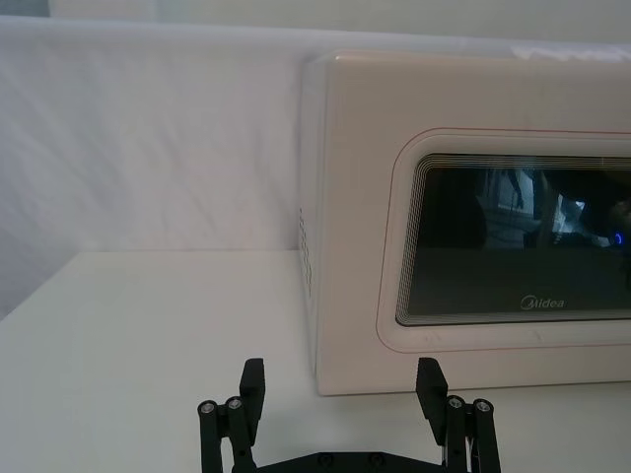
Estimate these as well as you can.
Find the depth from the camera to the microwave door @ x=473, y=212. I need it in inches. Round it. 10
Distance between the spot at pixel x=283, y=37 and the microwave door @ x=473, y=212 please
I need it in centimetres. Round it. 34
